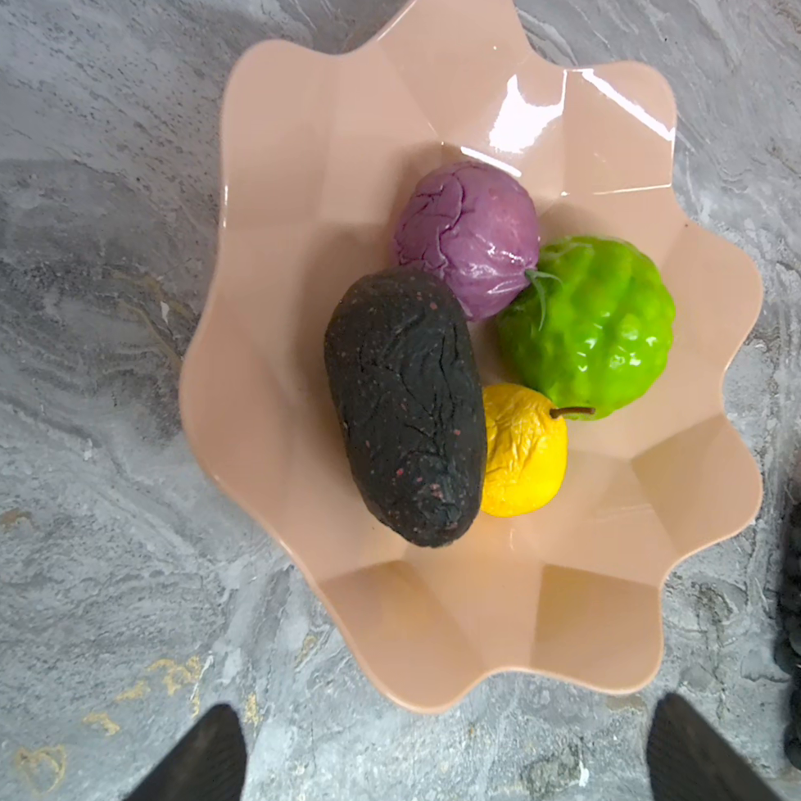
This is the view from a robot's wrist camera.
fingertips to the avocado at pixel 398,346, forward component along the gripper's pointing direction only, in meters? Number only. 0.106
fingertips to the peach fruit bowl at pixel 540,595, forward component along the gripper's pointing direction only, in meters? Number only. 0.111
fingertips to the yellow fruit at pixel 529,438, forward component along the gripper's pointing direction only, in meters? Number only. 0.119
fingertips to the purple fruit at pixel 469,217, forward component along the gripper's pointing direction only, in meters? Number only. 0.148
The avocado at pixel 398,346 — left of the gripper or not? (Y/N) Y
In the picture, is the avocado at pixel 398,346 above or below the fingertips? above
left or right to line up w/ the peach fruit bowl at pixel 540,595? right
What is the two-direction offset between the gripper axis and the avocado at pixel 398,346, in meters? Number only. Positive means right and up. -0.013, 0.027
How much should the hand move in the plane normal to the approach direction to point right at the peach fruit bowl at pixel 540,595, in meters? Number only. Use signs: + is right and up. 0.041, -0.078
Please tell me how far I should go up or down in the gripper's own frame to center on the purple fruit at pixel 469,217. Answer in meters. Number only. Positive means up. 0.058
